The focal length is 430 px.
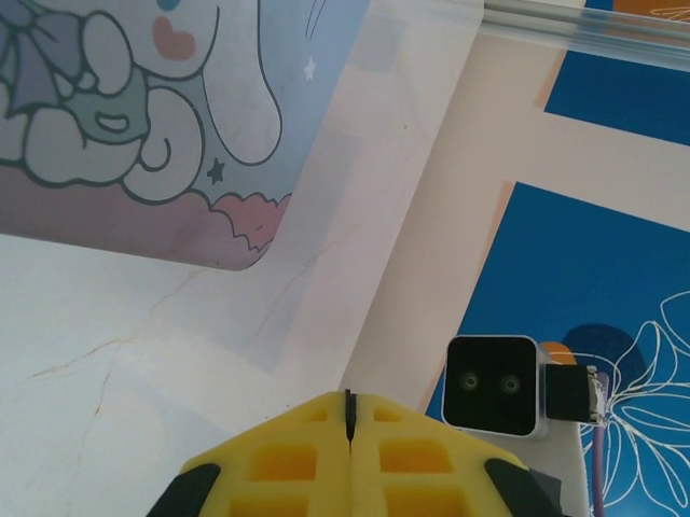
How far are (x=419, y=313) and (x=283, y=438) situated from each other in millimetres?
583

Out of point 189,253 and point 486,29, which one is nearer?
point 189,253

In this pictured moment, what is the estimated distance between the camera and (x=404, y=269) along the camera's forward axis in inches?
25.58

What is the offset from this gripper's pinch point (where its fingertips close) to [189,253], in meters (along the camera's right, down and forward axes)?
(-0.038, -0.036, 0.004)

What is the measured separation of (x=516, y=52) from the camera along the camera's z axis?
25.39 inches

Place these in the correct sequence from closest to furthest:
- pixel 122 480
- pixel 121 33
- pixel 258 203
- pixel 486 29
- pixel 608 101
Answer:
pixel 121 33 → pixel 258 203 → pixel 122 480 → pixel 608 101 → pixel 486 29

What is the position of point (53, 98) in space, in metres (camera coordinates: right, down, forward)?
(-0.041, -0.022, 0.059)

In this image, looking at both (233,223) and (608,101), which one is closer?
(233,223)

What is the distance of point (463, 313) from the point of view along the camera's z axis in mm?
624

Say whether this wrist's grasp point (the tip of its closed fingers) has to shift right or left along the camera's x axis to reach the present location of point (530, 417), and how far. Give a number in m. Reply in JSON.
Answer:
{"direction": "right", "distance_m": 0.075}

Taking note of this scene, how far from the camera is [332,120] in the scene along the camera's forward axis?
0.996 ft

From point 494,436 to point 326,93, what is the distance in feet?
0.516

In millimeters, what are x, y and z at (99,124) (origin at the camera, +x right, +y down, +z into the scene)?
(-39, -21, 66)

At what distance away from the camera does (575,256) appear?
591 mm

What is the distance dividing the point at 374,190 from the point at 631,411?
17.79 inches

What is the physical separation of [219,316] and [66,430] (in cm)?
9.7

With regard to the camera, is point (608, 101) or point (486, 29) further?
point (486, 29)

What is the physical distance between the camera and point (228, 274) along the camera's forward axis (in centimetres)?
25.2

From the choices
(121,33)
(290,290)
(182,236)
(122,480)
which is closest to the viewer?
(121,33)

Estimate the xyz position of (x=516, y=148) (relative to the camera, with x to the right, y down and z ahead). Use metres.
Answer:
(0.255, -0.164, 0.629)

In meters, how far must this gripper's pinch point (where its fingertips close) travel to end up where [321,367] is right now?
0.417

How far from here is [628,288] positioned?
569mm

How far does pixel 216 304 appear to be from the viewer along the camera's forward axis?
0.823 ft

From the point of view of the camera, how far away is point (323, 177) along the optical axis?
1.062 feet

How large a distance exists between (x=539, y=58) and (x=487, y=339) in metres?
0.601

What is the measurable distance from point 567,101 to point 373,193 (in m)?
0.379

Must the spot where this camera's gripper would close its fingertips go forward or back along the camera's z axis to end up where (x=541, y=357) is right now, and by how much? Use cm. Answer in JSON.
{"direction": "forward", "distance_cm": 9.1}
